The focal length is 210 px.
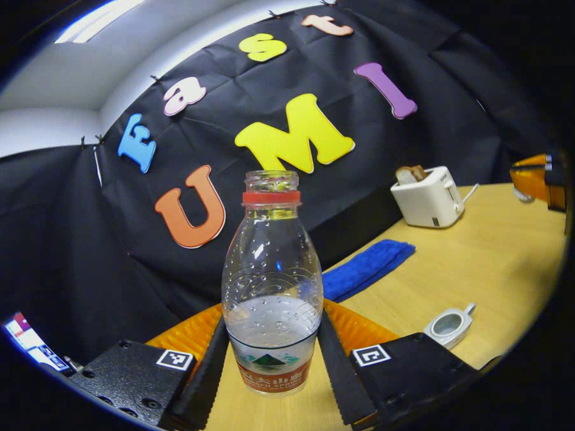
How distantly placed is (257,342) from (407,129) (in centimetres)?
79.9

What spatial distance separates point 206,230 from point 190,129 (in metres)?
0.458

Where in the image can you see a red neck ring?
(272, 198)

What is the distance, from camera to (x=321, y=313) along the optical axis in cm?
10.3

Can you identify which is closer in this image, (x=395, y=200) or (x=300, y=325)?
(x=300, y=325)

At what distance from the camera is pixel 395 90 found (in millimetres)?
550

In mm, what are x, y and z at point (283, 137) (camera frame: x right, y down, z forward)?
(-11, -291, 621)

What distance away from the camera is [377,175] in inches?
23.93

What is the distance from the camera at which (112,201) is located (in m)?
0.673

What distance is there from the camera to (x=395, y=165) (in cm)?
60.8

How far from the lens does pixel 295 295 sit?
0.091 m

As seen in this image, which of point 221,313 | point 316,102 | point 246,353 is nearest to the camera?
point 246,353

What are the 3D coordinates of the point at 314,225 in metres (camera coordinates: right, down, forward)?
(0.084, 0.036, 0.617)

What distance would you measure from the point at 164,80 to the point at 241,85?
0.510m

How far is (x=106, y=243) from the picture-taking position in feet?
1.875

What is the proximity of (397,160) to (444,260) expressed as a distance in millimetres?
423

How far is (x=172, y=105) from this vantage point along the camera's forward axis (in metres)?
0.666

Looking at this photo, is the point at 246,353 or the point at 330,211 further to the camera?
the point at 330,211
